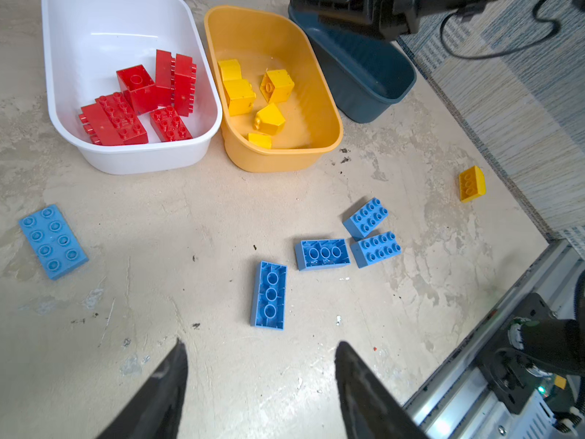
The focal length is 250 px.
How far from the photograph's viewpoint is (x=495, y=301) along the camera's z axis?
43.7 cm

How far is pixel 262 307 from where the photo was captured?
26.5cm

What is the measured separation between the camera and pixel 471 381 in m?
0.363

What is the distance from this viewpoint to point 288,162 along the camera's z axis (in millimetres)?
314

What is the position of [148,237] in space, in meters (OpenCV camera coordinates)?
(-0.159, 0.019, 0.252)

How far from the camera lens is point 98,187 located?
0.812 ft

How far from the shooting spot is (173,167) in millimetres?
275

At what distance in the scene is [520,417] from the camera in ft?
1.208

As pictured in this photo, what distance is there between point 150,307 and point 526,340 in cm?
48.2

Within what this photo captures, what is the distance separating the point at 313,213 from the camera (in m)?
0.354

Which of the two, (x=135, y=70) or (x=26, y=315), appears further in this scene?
(x=135, y=70)

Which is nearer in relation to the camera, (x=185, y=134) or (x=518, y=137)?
(x=185, y=134)

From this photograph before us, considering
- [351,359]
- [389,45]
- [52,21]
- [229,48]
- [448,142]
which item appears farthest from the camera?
[448,142]

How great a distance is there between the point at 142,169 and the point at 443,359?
438 mm

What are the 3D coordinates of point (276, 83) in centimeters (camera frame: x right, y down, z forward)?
(-2.7, -19.3, 36.6)

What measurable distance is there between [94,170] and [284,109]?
0.283 meters

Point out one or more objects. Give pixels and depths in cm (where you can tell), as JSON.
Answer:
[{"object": "teal tub", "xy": [364, 75]}, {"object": "red bricks", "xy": [136, 102], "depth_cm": 27.1}, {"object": "yellow tub", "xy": [277, 159], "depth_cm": 29.9}, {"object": "stray yellow brick", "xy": [471, 183], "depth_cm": 49.7}, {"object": "white tub", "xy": [136, 159], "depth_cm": 23.2}, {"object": "flat blue brick", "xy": [53, 241], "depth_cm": 20.6}]

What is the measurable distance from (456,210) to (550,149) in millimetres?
263
